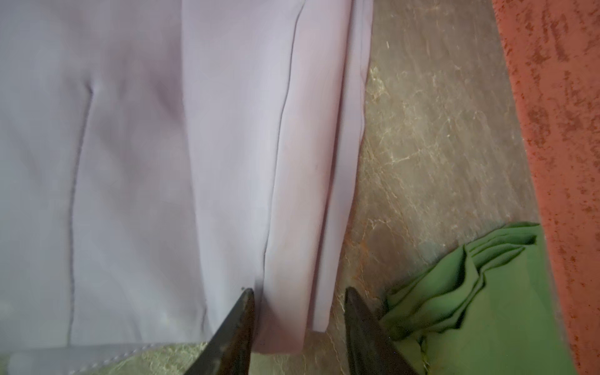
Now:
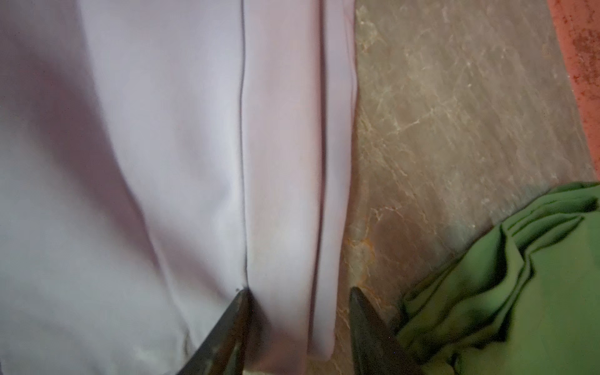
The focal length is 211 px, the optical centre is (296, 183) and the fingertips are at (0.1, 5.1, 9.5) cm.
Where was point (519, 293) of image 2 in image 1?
[473, 298]
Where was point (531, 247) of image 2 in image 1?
[485, 266]
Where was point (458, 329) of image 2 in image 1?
[427, 319]
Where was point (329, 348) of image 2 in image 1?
[325, 321]
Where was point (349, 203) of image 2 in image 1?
[351, 213]
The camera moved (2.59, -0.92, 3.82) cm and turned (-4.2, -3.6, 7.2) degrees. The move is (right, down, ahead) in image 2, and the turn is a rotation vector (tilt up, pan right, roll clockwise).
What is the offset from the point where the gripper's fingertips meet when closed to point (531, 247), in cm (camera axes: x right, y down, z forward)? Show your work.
Same point in image 1: (485, 266)
Lens distortion: small, but non-square pixels can throw off triangulation
Depth by eye ≈ 16.3 cm
Right of the camera ≈ 18.3 cm
Down from the camera ≈ 4.7 cm
From the fingertips = (right, down, depth) - fingertips = (18.3, 4.7, 16.3) - (0.1, 5.1, 9.5) = (18.2, -0.4, 6.8) cm
Between the fingers? no
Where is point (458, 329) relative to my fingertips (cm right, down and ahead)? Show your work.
Same point in image 1: (427, 319)
Lens distortion: small
With the camera's turn undone = (427, 319) rotated by (4.2, 3.6, -7.2) degrees = (456, 285)
Disparity in y = 285 - 329 = -44 px
Pixels from centre = 285 - 183 = 102 px
Depth = (focal length * move down - pixels from centre * move ahead) / disparity = (211 * (-0.92) - 102 * 3.82) / (-44) = (-194.12 - 389.64) / (-44) = -583.76 / (-44) = 13.3 cm
Right of the camera ≈ 10.3 cm
Down from the camera ≈ 8.6 cm
From the fingertips = (right, down, depth) - fingertips = (10.3, 8.6, 13.3) - (0.1, 5.1, 9.5) = (10.2, 3.5, 3.8) cm
Between the fingers? no
